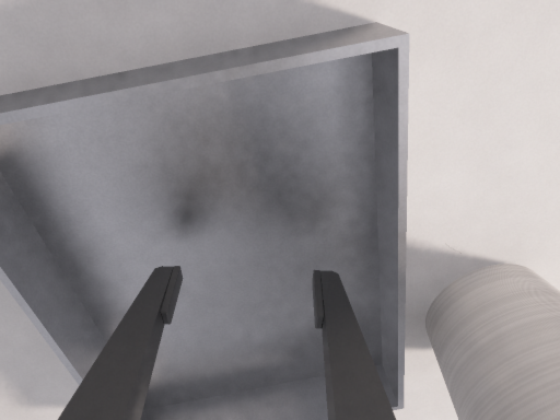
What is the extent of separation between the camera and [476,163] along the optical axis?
0.479 feet

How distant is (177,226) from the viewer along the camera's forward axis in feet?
0.473

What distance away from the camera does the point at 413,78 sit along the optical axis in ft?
0.415

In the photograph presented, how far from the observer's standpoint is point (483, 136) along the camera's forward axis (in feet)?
0.460

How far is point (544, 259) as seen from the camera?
6.94 inches

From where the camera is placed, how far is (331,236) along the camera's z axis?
6.05 inches

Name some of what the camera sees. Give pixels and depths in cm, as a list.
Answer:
- cup (499,343): 14.3 cm
- tray (218,214): 14.3 cm

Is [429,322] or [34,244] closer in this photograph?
[34,244]

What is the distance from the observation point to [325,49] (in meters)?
0.095

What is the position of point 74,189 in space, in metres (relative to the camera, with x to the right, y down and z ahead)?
(-0.071, -0.007, 0.132)

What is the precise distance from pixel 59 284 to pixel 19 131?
0.194 feet

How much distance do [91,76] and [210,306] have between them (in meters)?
0.101

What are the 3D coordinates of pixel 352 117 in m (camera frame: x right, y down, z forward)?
(0.024, -0.031, 0.128)

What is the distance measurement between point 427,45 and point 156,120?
0.292 feet

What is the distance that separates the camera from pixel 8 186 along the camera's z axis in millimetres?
129

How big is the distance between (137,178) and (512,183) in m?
0.143

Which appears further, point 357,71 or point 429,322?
point 429,322

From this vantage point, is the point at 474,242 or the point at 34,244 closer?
the point at 34,244
